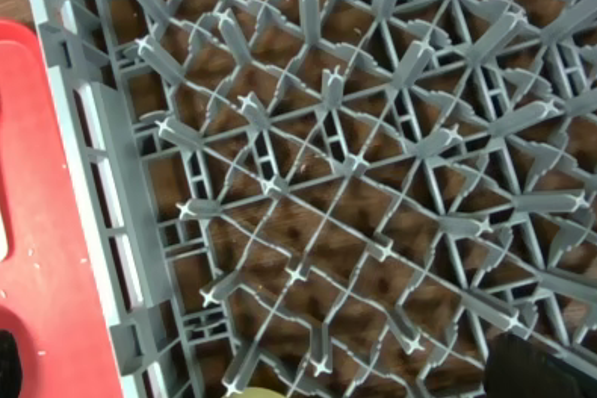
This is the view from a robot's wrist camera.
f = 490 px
If the end effector travels 10 cm straight along where it's pointed, does it stop short of the red tray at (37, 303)?
A) Yes B) No
A)
Does the red tray appear on the left or right relative to the tool tip?
A) right B) left
B)
